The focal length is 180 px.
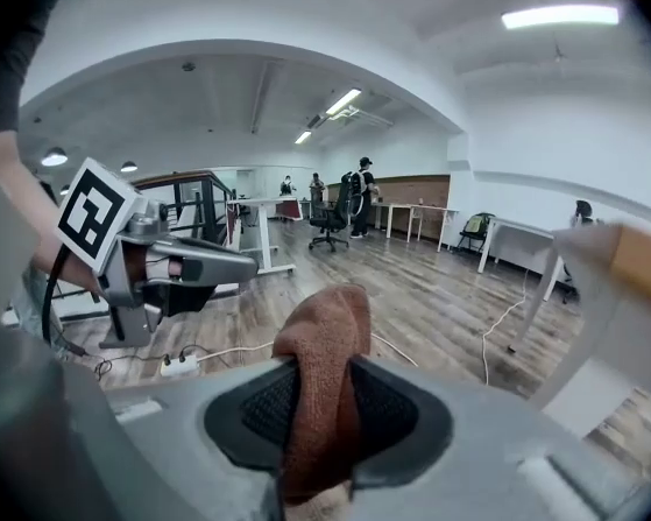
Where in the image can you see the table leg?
(592,340)

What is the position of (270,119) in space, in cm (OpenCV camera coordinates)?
(-173.2, -439.2, 453.0)

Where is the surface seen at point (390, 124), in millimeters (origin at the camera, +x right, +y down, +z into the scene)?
(1540, -3315, 3476)

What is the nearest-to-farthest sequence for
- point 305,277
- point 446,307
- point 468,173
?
point 446,307 → point 305,277 → point 468,173

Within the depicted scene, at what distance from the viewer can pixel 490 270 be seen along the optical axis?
187.2 cm

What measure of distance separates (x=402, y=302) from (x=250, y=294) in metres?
1.238

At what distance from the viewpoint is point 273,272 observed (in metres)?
1.847

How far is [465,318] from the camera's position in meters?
1.033

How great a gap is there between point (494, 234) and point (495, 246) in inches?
7.74

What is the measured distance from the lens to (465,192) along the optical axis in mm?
2429

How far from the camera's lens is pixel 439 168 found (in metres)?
2.843

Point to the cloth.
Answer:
(327, 352)

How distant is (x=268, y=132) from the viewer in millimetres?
5387

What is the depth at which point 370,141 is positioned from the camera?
426.9cm

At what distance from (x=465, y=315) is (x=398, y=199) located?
11.602 feet

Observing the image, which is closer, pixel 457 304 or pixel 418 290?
pixel 457 304

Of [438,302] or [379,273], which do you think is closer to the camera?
[438,302]

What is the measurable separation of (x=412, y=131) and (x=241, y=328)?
459.2cm

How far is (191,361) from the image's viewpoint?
67.9cm
